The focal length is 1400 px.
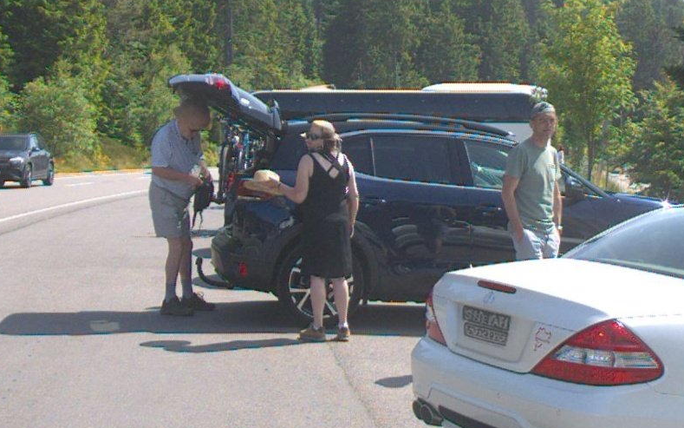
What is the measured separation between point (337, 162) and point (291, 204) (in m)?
0.95

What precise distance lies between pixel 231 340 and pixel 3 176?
3388 centimetres

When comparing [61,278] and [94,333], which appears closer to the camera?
[94,333]

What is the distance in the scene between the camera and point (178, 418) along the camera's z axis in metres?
7.70

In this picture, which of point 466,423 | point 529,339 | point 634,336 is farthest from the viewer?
point 466,423

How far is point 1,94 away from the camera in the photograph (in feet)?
241

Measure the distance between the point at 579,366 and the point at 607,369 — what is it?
208 millimetres

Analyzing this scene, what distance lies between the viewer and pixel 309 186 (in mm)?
10506

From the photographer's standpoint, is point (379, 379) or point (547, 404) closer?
point (547, 404)

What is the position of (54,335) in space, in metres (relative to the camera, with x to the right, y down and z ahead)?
(-2.16, 0.87, 10.68)

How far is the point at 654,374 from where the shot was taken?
538 cm

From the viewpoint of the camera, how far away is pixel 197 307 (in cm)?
1232

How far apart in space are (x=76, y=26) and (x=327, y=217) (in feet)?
234

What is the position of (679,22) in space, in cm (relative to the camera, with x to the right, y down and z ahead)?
(498, -268, 2039)

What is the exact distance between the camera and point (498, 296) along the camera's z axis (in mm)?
5952

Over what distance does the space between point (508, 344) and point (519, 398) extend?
0.29m

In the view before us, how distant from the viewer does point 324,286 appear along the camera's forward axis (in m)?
10.6

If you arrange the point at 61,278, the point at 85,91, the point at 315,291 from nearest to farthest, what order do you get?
the point at 315,291 → the point at 61,278 → the point at 85,91

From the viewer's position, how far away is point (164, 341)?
34.2 feet

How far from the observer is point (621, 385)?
17.7ft

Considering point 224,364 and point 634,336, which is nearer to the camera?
point 634,336

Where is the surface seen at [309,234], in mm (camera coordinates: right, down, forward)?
(-242, 150, 10533)

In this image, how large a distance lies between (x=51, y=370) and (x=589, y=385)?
4.69 m
